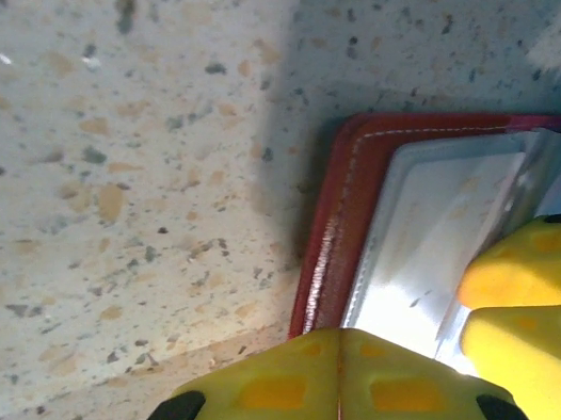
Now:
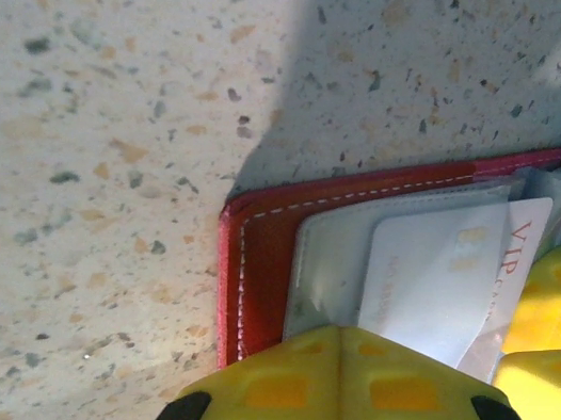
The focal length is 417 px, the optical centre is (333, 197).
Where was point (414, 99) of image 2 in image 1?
[471, 48]
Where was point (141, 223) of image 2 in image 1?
[261, 127]
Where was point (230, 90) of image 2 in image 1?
[350, 10]
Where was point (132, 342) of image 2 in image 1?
[228, 251]
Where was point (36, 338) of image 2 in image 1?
[157, 232]
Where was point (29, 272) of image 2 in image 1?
[168, 160]
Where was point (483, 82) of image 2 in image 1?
[519, 42]
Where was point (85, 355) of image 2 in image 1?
[190, 258]
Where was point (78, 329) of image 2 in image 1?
[190, 229]
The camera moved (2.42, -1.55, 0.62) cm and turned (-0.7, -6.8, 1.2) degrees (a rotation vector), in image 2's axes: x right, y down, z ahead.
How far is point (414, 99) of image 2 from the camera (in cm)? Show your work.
In image 1: (471, 48)
Lens distortion: small
With the camera's turn undone = (471, 48) rotated by (0.7, 6.8, -1.2) degrees = (526, 31)
Shift in x = 526 - 414 = 112 px
Pixels from centre = 526 - 333 = 193 px
Depth = (focal length * move right - pixels from centre * move ahead) / shift = (417 * 2.42 - 193 * 0.62) / 112 = (1009.14 - 119.66) / 112 = 889.48 / 112 = 7.9 cm
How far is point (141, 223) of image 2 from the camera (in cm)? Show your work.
In image 1: (261, 127)
Lens distortion: small
With the camera's turn undone = (261, 127) rotated by (0.7, 6.8, -1.2) degrees = (310, 124)
Shift in x = 310 - 141 = 169 px
Pixels from centre = 310 - 333 = -23 px
Depth = (focal length * move right - pixels from centre * move ahead) / shift = (417 * 2.42 - (-23) * 0.62) / 169 = (1009.14 - (-14.26)) / 169 = 1023.4 / 169 = 6.1 cm
